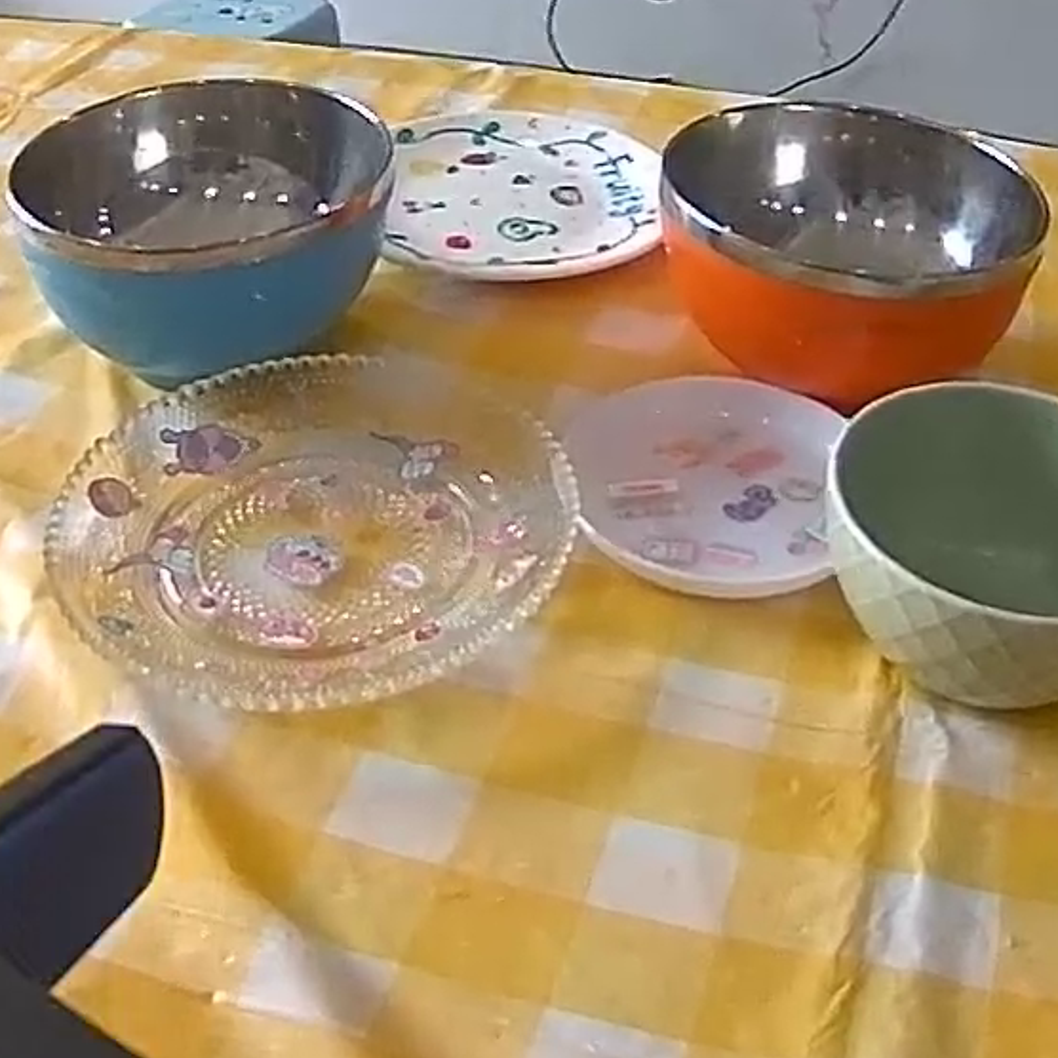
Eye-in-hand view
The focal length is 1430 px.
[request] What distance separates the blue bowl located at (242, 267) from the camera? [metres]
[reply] The depth is 0.400 m.
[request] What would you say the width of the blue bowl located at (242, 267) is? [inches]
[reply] 4.5 in, roughly.
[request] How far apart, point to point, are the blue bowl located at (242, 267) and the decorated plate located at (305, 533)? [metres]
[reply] approx 0.079 m
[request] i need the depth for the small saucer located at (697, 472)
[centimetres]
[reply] About 43.2 cm from the camera.
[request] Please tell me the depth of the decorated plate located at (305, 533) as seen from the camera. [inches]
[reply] Somewhere near 15.9 in.
